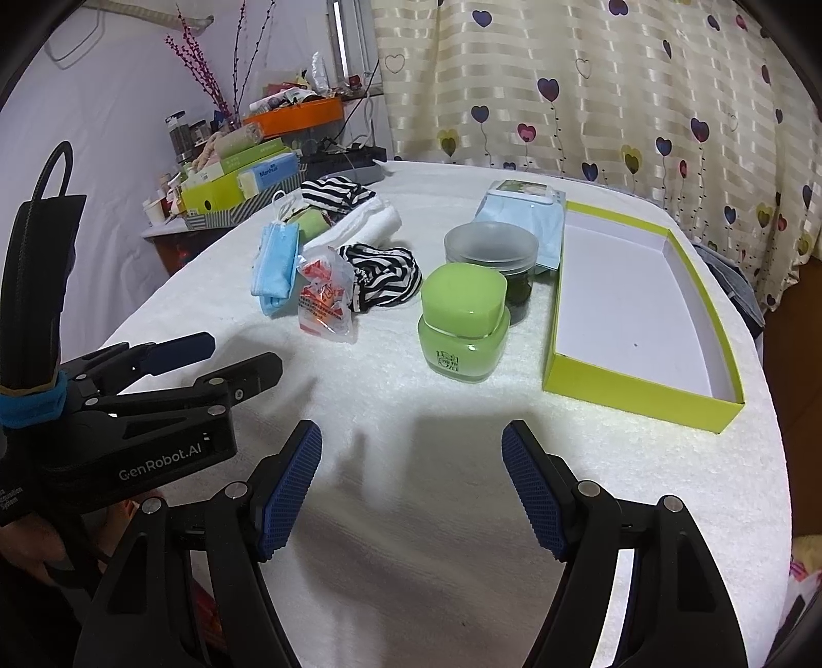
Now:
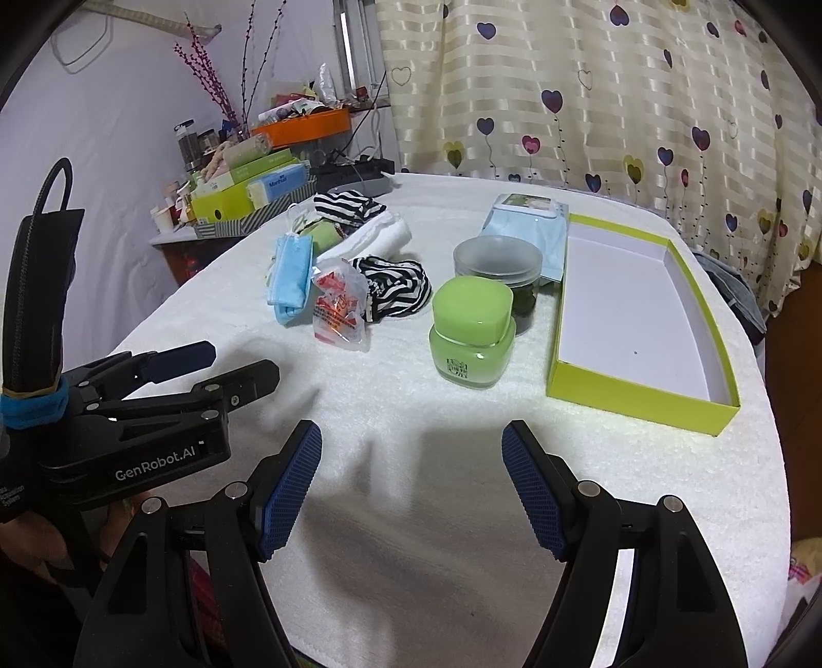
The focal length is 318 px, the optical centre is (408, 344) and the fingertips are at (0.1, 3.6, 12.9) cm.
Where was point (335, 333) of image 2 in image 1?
[321, 325]
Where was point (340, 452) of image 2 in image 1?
[325, 450]
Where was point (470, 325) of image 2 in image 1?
[461, 314]
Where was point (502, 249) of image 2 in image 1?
[495, 236]
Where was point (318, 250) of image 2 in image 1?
[304, 238]
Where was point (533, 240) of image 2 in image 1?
[529, 227]
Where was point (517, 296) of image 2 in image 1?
[511, 285]
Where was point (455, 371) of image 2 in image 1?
[445, 363]
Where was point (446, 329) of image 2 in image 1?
[436, 319]
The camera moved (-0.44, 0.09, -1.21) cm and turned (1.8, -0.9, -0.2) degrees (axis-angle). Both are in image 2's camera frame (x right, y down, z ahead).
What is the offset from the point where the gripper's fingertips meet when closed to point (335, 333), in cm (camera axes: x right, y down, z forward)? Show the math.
In image 1: (321, 325)
Lens distortion: small
With the camera's turn undone = (321, 325) rotated by (-1.8, 0.9, 0.2) degrees = (327, 335)
Parallax in x = 327 − 335 = -8 px, too small to triangulate
Estimated depth ≈ 24.8 cm
Right of the camera = (x − centre x) × depth / focal length = (335 − 408) × 24.8 / 318 = -5.7 cm
Down from the camera = (y − centre y) × depth / focal length = (333 − 344) × 24.8 / 318 = -0.9 cm
Offset = (right, down, depth) − fingertips = (-5.7, -0.9, 24.8) − (0.1, 3.6, 12.9) = (-5.8, -4.5, 11.9) cm
Between the fingers? no
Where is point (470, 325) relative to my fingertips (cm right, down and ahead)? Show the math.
In image 1: (461, 314)
Lens distortion: small
With the camera's turn undone = (461, 314) rotated by (-1.8, 0.9, 0.2) degrees = (466, 324)
Parallax in x = 466 − 470 = -4 px, too small to triangulate
Estimated depth ≈ 17.5 cm
Right of the camera = (x − centre x) × depth / focal length = (470 − 408) × 17.5 / 318 = 3.4 cm
Down from the camera = (y − centre y) × depth / focal length = (325 − 344) × 17.5 / 318 = -1.0 cm
Offset = (right, down, depth) − fingertips = (3.4, -1.0, 17.5) − (0.1, 3.6, 12.9) = (3.3, -4.6, 4.6) cm
Between the fingers? no
